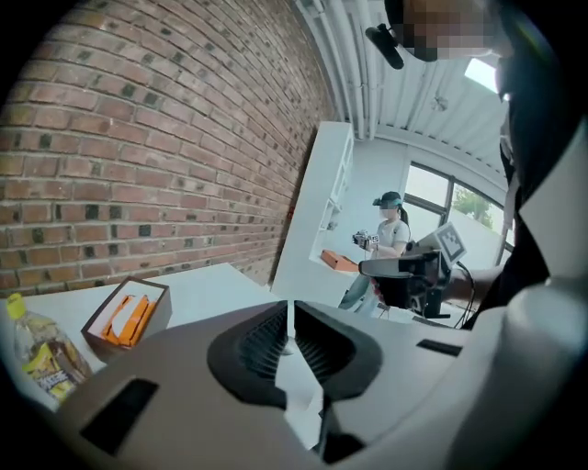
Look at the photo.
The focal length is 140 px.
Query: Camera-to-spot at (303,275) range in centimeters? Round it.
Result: 112 cm, roughly.
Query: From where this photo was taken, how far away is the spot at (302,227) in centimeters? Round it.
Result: About 110 cm.
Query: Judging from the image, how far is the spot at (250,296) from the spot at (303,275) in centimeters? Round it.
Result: Close to 68 cm.
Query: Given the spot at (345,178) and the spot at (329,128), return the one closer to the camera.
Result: the spot at (329,128)
